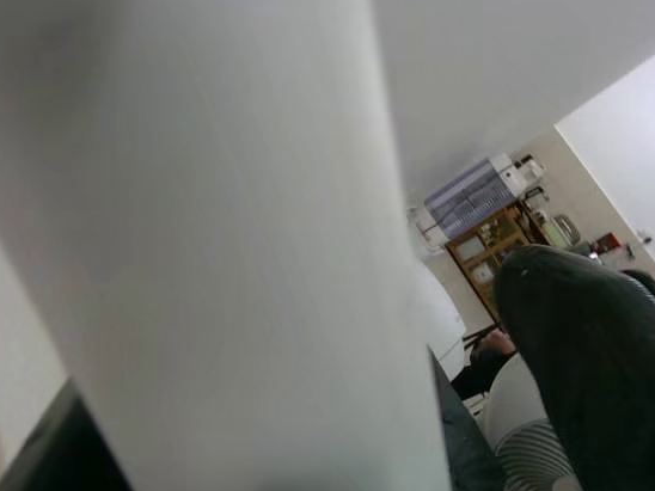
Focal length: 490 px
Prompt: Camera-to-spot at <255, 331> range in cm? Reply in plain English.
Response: Estimated at 7.4 cm.

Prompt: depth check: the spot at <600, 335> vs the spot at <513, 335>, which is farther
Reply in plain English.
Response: The spot at <513, 335>, by depth.

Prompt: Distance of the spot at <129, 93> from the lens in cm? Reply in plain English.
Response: It's 8.4 cm away.

